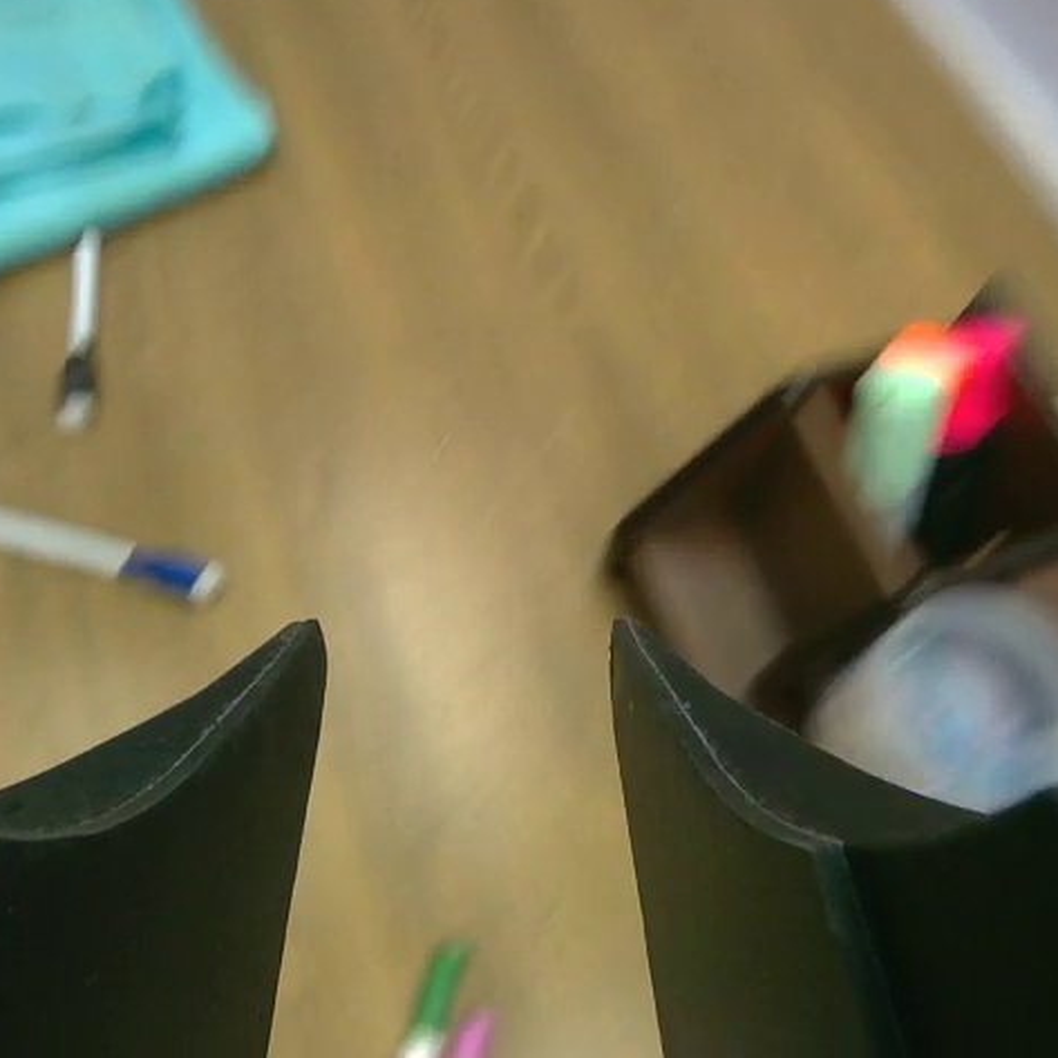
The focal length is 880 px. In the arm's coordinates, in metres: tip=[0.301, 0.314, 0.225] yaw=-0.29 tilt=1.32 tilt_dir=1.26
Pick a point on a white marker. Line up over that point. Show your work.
White marker: at (184, 575)
Spot straight below the gripper: (445, 817)
Error right in the picture ~ -0.111 m
Error up in the picture ~ 0.095 m
Picture right, in the arm's axes = (cos(yaw), sin(yaw)) = (cos(-0.29), sin(-0.29)) = (0.958, -0.286)
Picture up, in the arm's axes = (-sin(yaw), cos(yaw)) = (0.286, 0.958)
Move = error right * picture right + error up * picture up = -0.111 * (0.958, -0.286) + 0.095 * (0.286, 0.958) = (-0.079, 0.123) m
Target = tip + move = (0.301, 0.314) + (-0.079, 0.123) = (0.222, 0.437) m
Distance to move = sqrt((-0.079)**2 + 0.123**2) = 0.146 m
Lined up before moving (within 0.02 m)? 0.146 >= 0.02, so no
